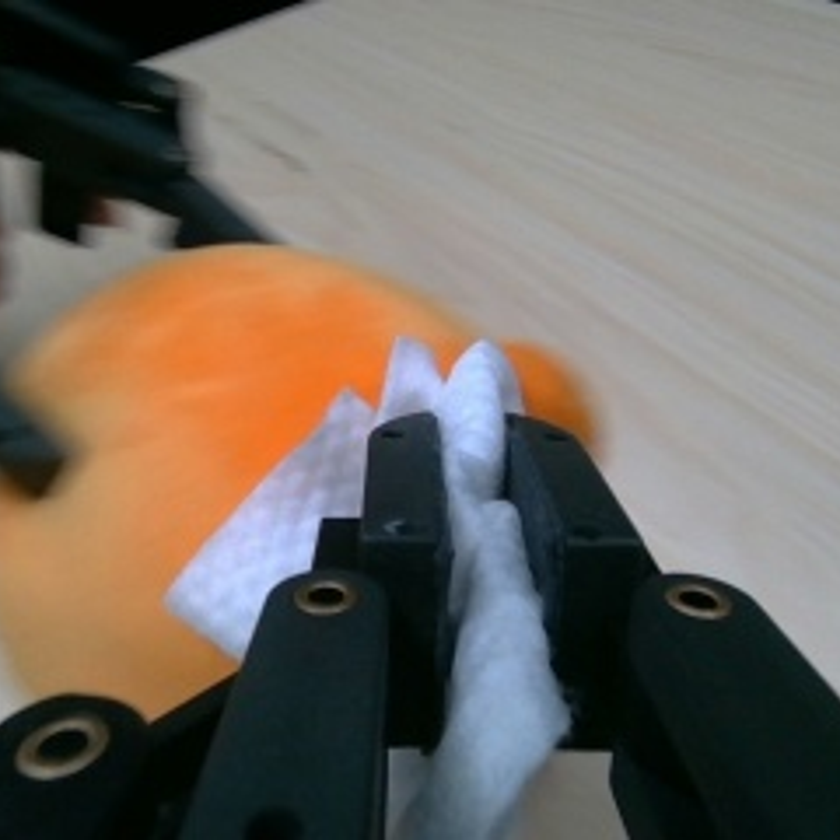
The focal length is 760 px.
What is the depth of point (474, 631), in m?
0.08
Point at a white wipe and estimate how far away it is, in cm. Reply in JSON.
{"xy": [509, 712], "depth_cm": 7.3}
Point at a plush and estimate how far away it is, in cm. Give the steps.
Pixel: (183, 376)
Edge pixels: (14, 665), (315, 257)
Apparent size = √((315 - 14)² + (665 - 257)²) = 507 px
Physical size ≈ 9.2 cm
Depth = focal length × physical size / apparent size = 760 × 9.2 / 507 = 13.8 cm
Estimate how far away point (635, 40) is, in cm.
44.5
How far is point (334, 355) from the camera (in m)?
0.13
